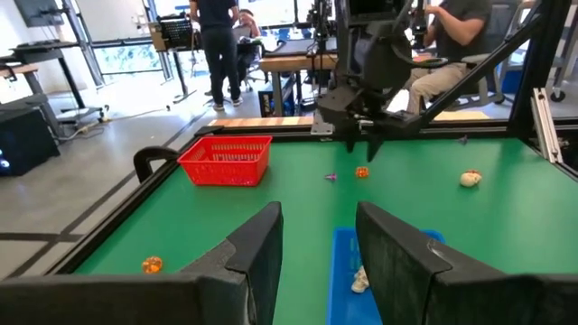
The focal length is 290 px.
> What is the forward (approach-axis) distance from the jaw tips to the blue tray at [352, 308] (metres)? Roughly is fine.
Approximately 0.13 metres.
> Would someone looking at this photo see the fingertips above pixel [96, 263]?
Yes.
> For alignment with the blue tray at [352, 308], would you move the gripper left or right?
I'd say right.
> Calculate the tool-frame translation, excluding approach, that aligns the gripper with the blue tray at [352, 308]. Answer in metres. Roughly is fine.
The gripper should go 0.05 metres right and 0.19 metres down.
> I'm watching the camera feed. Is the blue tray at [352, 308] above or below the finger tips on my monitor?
The blue tray at [352, 308] appears below the finger tips in the photo.
